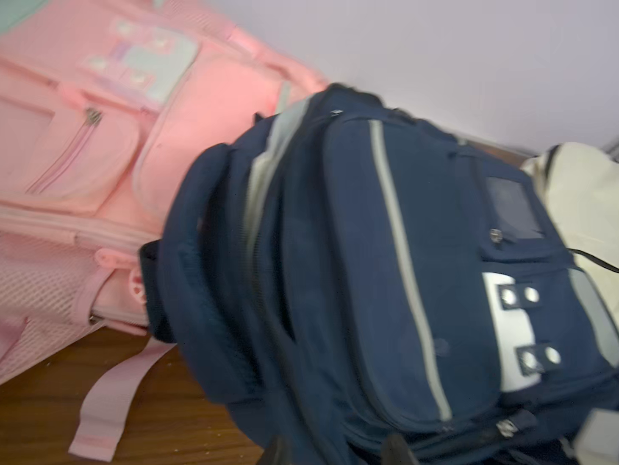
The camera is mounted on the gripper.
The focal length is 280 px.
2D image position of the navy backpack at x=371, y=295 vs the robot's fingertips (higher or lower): higher
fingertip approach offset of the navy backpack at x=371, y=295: 7.4 cm
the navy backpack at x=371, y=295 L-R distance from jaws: 2.3 cm to the right
